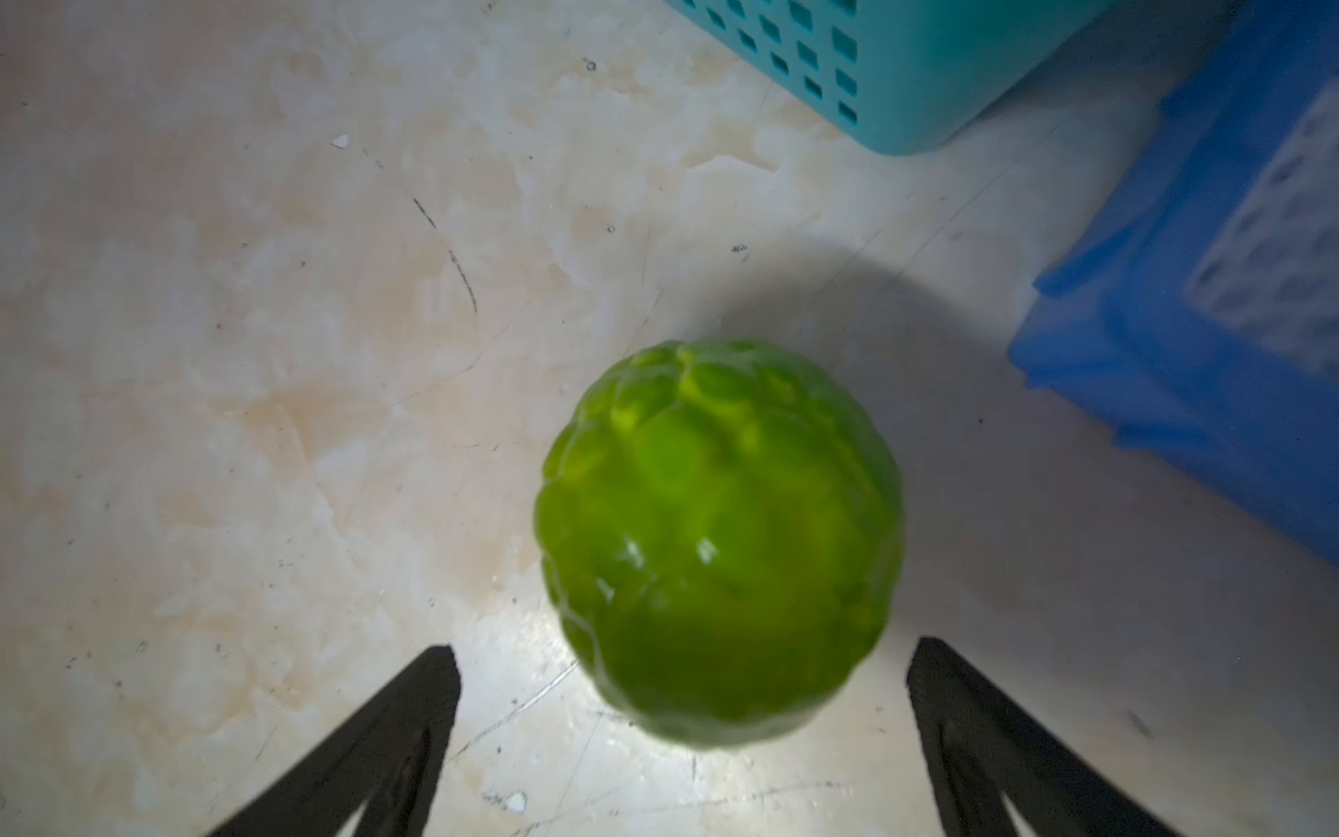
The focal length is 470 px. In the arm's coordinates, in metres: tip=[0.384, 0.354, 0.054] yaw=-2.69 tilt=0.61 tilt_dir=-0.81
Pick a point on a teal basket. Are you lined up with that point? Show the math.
Teal basket: pixel (899, 68)
Where the gripper would land, going straight down: (676, 679)
Offset right in the picture ≈ 0.046 m
Offset up in the picture ≈ 0.112 m
Picture right, in the arm's axes = (cos(yaw), sin(yaw)) = (cos(-2.69), sin(-2.69)) = (-0.900, -0.436)
Picture up, in the arm's axes = (-sin(yaw), cos(yaw)) = (0.436, -0.900)
Move = offset right * picture right + offset up * picture up = 0.046 * (-0.900, -0.436) + 0.112 * (0.436, -0.900) = (0.007, -0.121) m
Goal = tip + move = (0.384, 0.354) + (0.007, -0.121) = (0.391, 0.233) m
Distance to move = sqrt(0.007^2 + (-0.121)^2) = 0.121 m
Lined up (within 0.02 m)? 0.121 >= 0.02, so no
